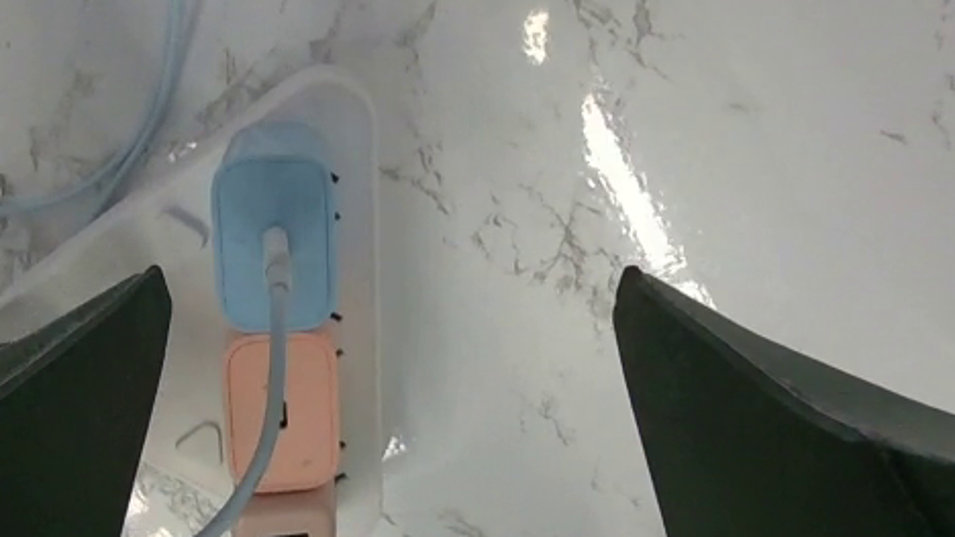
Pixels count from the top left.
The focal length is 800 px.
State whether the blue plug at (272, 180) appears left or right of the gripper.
left
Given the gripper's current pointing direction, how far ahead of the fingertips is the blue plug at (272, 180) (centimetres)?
3.5 centimetres
